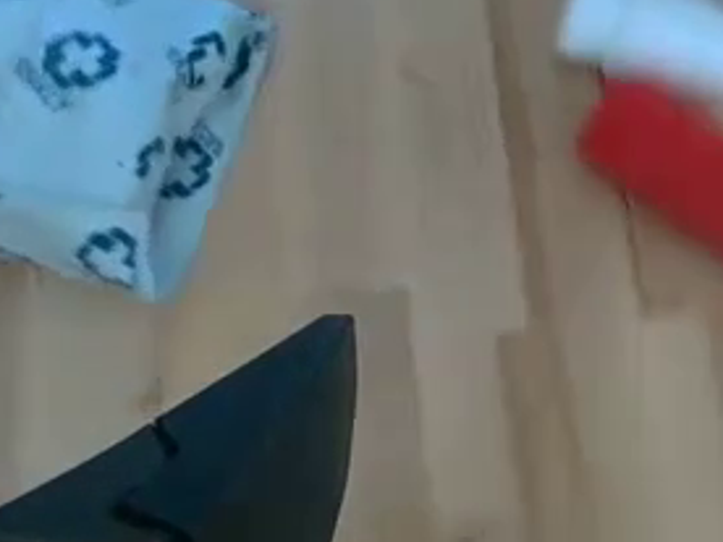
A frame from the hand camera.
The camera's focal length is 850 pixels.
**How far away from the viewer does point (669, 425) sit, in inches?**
Approx. 11.8 inches.

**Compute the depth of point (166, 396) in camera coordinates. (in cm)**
Approx. 30.4 centimetres.

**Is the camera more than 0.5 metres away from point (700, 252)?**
No.

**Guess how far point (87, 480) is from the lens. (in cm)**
Approx. 6.9 centimetres.

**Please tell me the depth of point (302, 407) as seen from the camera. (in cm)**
Approx. 8.4 centimetres.

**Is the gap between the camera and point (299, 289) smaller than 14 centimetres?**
No.

